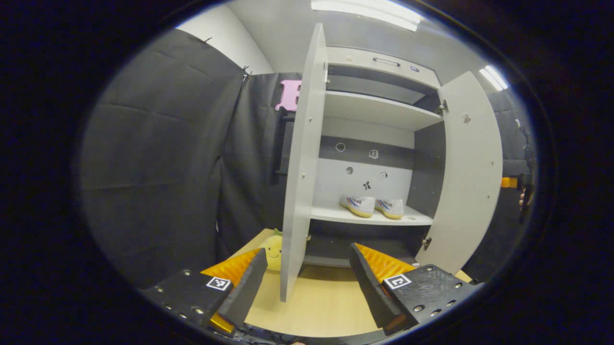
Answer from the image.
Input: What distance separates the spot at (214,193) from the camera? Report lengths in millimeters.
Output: 706
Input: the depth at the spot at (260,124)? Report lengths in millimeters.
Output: 764
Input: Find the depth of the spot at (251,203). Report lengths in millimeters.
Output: 769
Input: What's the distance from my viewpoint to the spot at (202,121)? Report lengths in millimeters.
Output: 539
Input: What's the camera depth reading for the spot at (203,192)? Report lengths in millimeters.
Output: 615
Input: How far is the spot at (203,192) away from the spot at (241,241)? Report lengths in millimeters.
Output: 407
